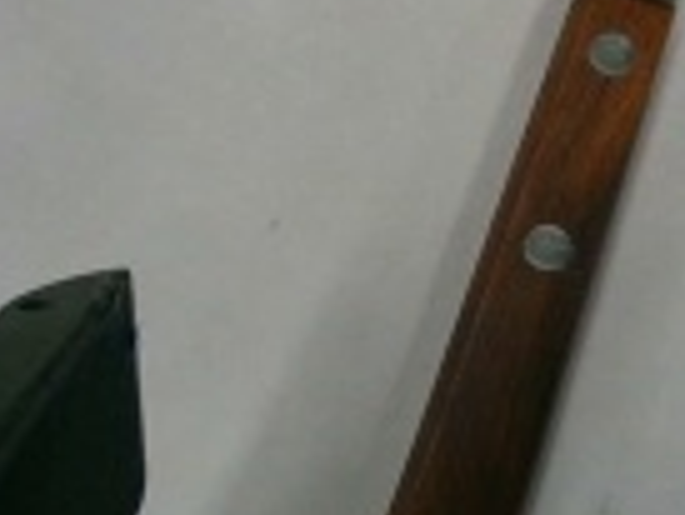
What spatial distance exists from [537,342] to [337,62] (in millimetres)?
48

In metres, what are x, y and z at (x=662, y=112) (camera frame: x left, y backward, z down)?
(-0.044, -0.146, -0.020)

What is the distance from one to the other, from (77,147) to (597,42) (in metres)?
0.070

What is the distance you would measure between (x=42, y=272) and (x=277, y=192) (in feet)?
0.107

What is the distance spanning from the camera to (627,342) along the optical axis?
14.1 cm

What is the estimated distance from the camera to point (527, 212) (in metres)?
0.135

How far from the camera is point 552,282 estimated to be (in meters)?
0.133

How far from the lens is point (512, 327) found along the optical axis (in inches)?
5.22

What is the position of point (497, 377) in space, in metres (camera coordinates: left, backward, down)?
(-0.019, -0.132, 0.015)

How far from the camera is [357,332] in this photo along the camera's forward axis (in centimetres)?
14.3

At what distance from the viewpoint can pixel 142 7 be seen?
5.98 inches

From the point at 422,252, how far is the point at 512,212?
0.048 feet

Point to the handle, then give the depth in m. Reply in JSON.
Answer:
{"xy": [507, 387], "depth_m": 0.132}

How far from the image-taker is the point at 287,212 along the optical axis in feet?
0.479

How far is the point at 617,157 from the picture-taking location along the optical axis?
13.6 centimetres
